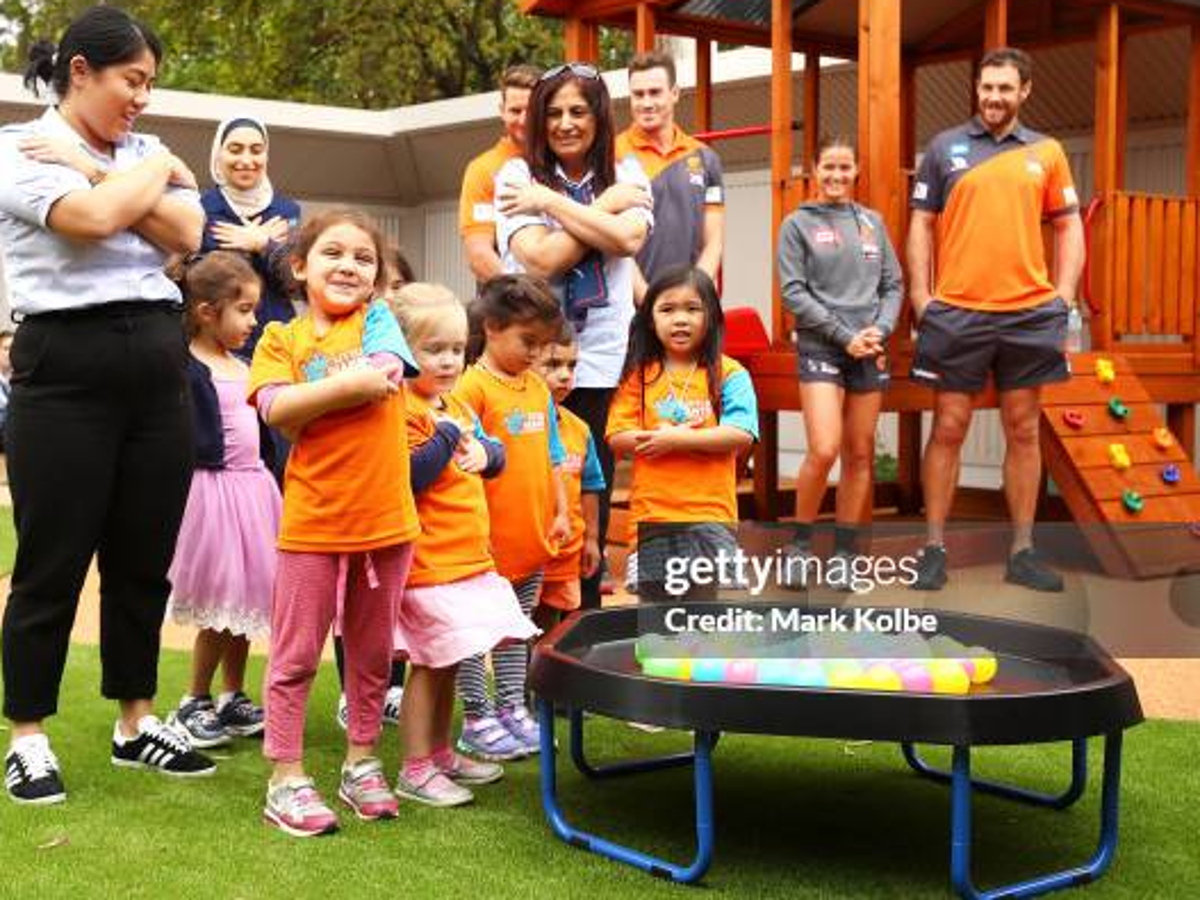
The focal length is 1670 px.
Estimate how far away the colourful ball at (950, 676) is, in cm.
328.5
